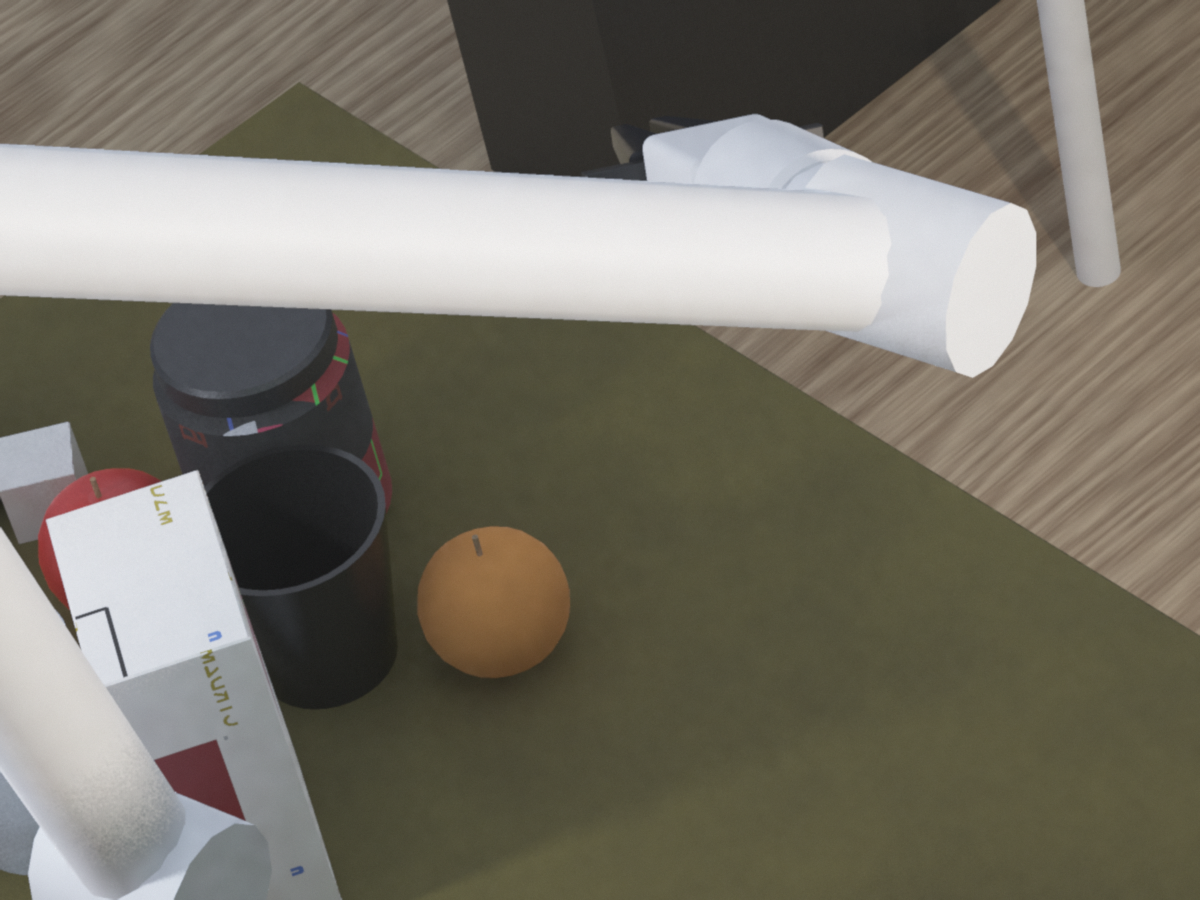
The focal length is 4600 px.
How far off is the cup seen at x=303, y=541 from whoever took this picture? (Unit: metres)
1.9 m.
How far off is the box seen at x=190, y=666 from whoever took this picture? (Unit: metres)
1.7 m.
How far off is the spot at pixel x=348, y=782 from whoever took this picture? (Unit: metres)
1.8 m.
How far off is the block seen at x=36, y=474 from whoever took this picture? (Unit: metres)
2.0 m.
How far off is the spot at pixel x=713, y=317 from whoever took this picture? (Unit: metres)
1.4 m.
